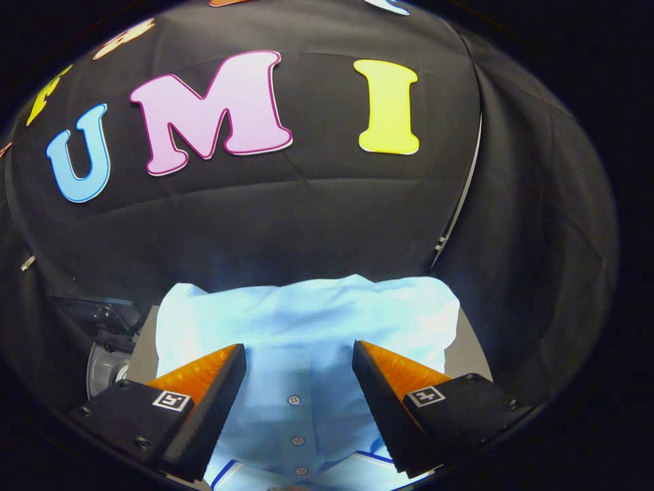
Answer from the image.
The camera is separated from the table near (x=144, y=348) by 16.5 cm.
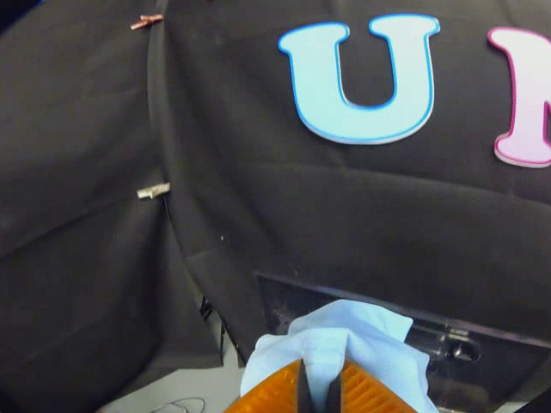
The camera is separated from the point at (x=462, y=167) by 43.1 cm.
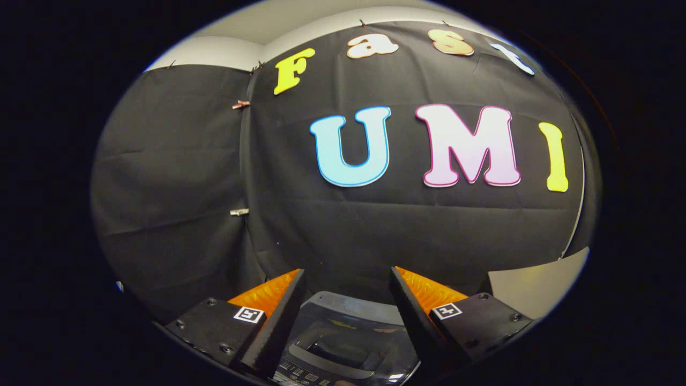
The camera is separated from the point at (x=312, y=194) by 75.0 cm.
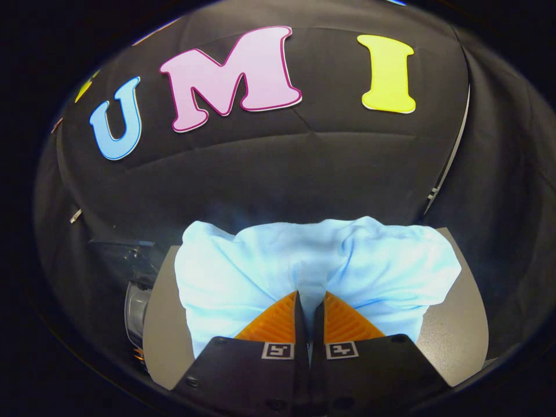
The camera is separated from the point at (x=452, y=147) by 40.7 cm.
